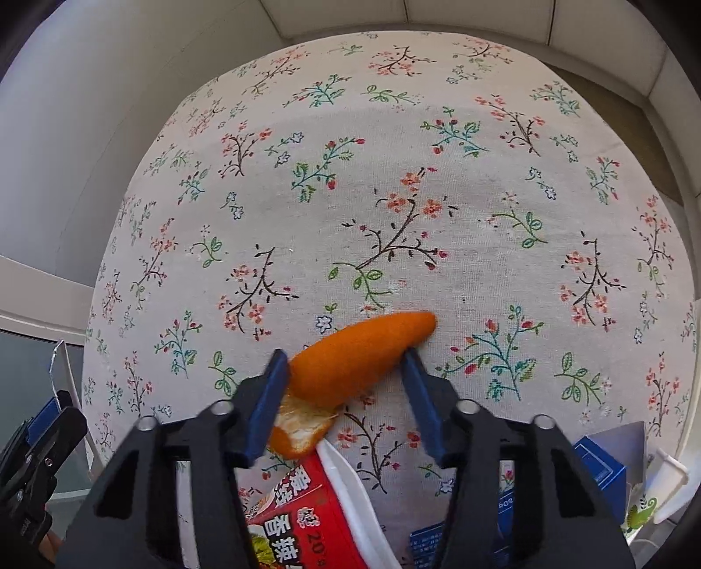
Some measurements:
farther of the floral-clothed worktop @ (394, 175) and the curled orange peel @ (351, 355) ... the floral-clothed worktop
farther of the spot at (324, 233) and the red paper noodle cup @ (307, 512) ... the spot at (324, 233)
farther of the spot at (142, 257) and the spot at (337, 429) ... the spot at (142, 257)
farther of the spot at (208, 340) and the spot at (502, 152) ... the spot at (208, 340)
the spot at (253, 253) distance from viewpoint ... 6 inches
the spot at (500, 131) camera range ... 5 inches
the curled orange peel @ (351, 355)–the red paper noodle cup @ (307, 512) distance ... 3 inches
